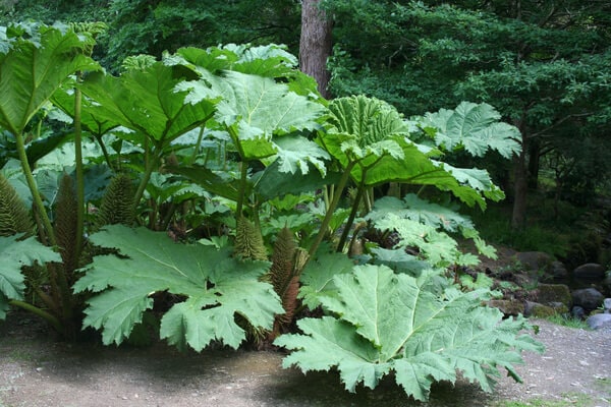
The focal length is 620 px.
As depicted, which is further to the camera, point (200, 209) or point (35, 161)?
point (200, 209)

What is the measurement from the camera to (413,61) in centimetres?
926

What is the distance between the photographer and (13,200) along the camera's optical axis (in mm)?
3090

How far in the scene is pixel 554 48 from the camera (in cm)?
821

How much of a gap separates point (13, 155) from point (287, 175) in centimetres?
163

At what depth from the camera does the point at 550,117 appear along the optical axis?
327 inches

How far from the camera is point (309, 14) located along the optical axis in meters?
9.45

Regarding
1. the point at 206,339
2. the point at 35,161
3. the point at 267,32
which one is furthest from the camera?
the point at 267,32

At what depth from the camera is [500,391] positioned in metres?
2.81

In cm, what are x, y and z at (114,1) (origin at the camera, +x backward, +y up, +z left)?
(-1120, 364, 344)

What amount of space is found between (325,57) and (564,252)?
495 cm

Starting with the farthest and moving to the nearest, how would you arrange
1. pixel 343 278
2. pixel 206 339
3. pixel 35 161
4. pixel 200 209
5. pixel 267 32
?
pixel 267 32 > pixel 200 209 > pixel 35 161 > pixel 343 278 > pixel 206 339

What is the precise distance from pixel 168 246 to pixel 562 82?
642cm

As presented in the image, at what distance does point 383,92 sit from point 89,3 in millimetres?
8035

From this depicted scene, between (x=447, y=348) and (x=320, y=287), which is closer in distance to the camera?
(x=447, y=348)

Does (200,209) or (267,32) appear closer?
(200,209)

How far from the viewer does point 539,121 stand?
8805 millimetres

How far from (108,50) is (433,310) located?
32.3 ft

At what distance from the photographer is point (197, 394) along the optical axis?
105 inches

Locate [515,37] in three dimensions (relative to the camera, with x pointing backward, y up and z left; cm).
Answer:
(-814, 218, -275)

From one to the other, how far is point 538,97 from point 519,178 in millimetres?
2202

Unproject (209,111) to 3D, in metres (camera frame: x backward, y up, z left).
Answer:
(-3.23, 0.48, 0.50)

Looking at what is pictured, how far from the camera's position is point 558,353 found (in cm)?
348
